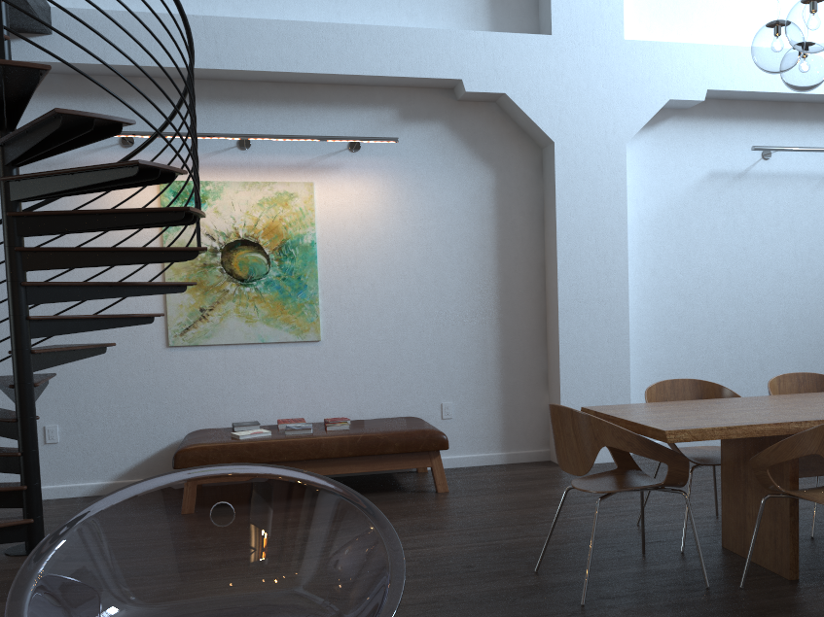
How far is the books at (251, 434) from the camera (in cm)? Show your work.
Endpoints: (232, 435), (271, 432)
Actual span ≈ 27.1 cm
Span in pixels = √((271 - 232)² + (435 - 432)²) = 39 px
Focal length ≈ 860 px
Depth = focal length · actual span / span in pixels = 860 · 27.1 / 39 = 597.6 cm
